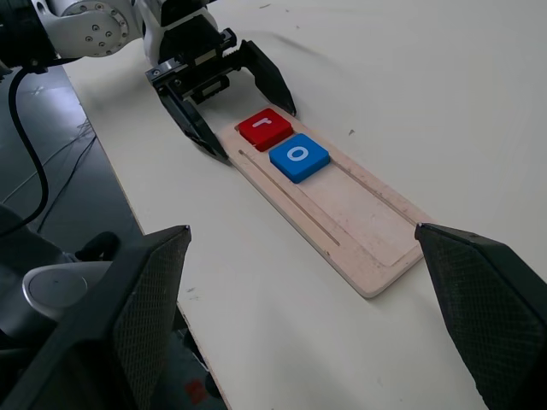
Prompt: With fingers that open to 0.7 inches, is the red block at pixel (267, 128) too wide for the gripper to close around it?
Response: yes

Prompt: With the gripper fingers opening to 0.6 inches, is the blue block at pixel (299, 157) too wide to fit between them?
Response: yes

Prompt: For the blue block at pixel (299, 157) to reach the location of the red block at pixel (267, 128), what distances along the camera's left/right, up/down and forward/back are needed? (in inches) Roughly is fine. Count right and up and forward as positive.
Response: -1, +1, +1

